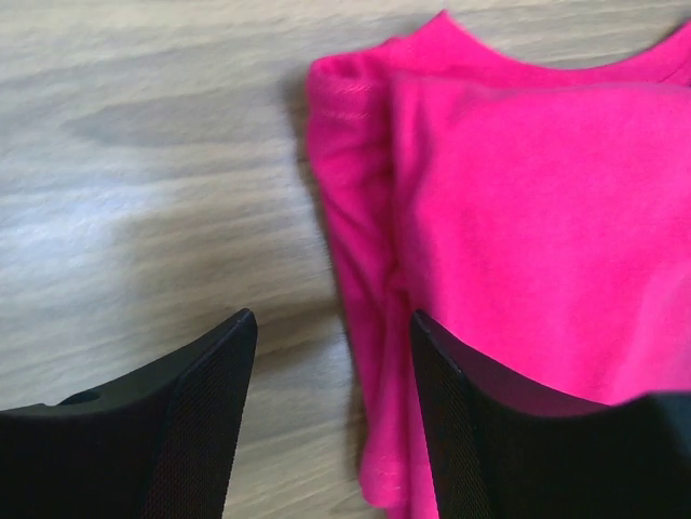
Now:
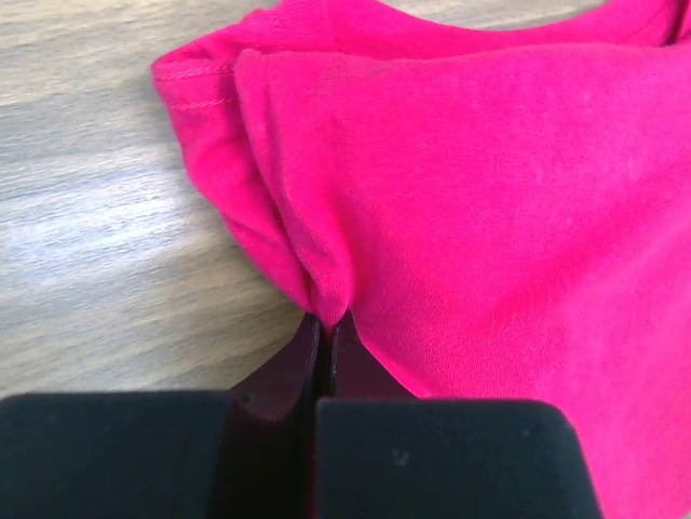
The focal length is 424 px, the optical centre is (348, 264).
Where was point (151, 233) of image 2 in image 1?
[279, 216]
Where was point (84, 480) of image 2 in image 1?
on the gripper
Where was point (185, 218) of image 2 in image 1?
[309, 205]
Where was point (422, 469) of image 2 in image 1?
on the gripper
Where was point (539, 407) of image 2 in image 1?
on the gripper
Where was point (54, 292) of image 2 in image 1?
[193, 263]
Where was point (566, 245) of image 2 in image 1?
[619, 246]
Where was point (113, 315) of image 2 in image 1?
[240, 287]
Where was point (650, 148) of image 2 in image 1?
out of view
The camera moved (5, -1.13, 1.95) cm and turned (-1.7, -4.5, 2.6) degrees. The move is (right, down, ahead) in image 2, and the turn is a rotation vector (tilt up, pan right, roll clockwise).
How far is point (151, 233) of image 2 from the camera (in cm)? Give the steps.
In image 1: (279, 216)
Lens distortion: small
With the camera's turn undone = (279, 216) rotated by (1.7, 4.5, -2.6) degrees = (310, 206)
Parallax in x = 310 - 151 = 159 px
Pixels from centre = 310 - 348 = -38 px
Depth = (focal length * move right - pixels from centre * move ahead) / parallax = (424 * 5 - (-38) * 1.95) / 159 = (2120 - (-74.1)) / 159 = 2194.1 / 159 = 13.8 cm
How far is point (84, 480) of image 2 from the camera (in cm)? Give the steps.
In image 1: it moves with the camera, so can't triangulate
Depth by eye ~ 2.9 cm
